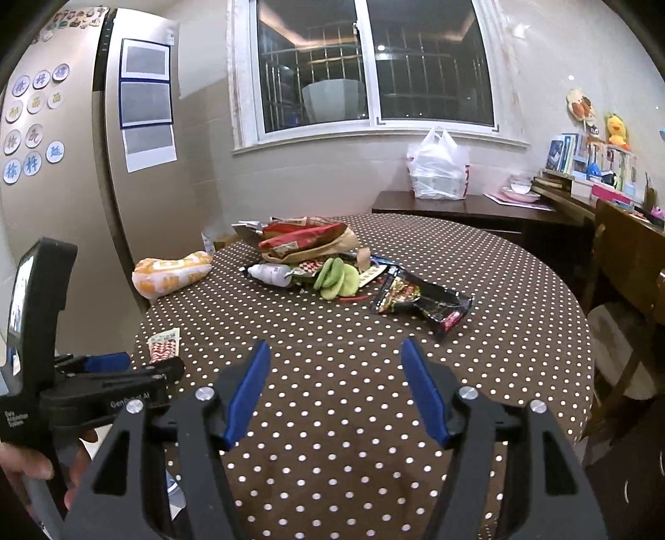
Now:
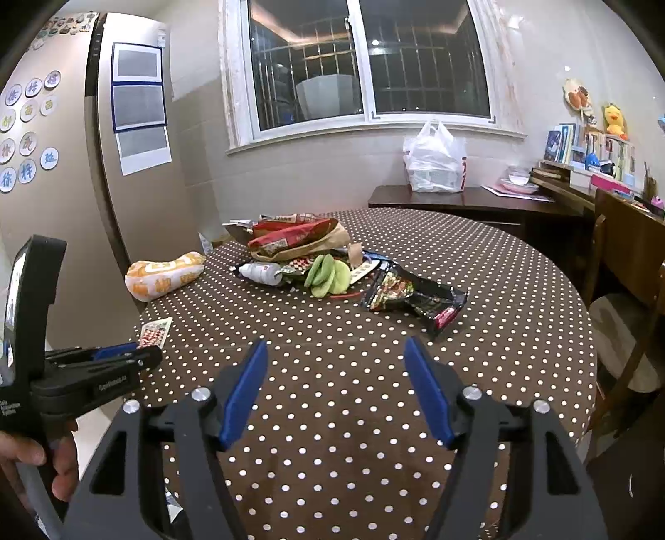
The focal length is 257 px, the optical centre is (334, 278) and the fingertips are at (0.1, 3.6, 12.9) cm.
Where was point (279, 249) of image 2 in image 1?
[290, 251]
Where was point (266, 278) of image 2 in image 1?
[276, 279]
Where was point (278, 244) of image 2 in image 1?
[289, 246]
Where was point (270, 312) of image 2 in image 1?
[280, 312]
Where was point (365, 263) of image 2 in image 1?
[373, 267]
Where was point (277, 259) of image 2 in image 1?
[288, 261]
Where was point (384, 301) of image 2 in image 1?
[393, 304]
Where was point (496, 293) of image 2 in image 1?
[499, 299]
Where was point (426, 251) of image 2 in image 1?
[431, 257]
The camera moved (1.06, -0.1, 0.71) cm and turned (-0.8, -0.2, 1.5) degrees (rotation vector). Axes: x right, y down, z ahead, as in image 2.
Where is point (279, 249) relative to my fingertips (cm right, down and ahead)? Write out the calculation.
Same point in image 1: (290, 251)
Lens distortion: too large to triangulate
Depth by eye ≈ 27.0 cm
Right of the camera ≈ -5.9 cm
Down from the camera ≈ -3.2 cm
From the fingertips = (right, down, depth) − fingertips = (-5.9, -3.2, 27.0) − (0.1, 3.6, 12.9) = (-6.0, -6.8, 14.1) cm
If I closed now, would that point be between the fingertips? no
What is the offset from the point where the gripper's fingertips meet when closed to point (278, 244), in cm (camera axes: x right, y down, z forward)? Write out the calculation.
Same point in image 1: (289, 246)
Lens distortion: small
With the camera's turn undone = (289, 246) rotated by (0.8, 0.2, -1.5) degrees = (289, 244)
Disparity in x = 289 − 278 = 11 px
Pixels from centre = 289 − 334 = -45 px
Depth = (focal length × move right − pixels from centre × move ahead) ÷ disparity = (257 × 1.06 − (-45) × 0.71) ÷ 11 = (272.42 − (-31.95)) ÷ 11 = 304.37 ÷ 11 = 27.7 cm
Right of the camera ≈ -6.2 cm
Down from the camera ≈ -3.8 cm
From the fingertips = (right, down, depth) − fingertips = (-6.2, -3.8, 27.7) − (0.1, 3.6, 12.9) = (-6.3, -7.4, 14.8) cm
If I closed now, would that point be between the fingertips? no
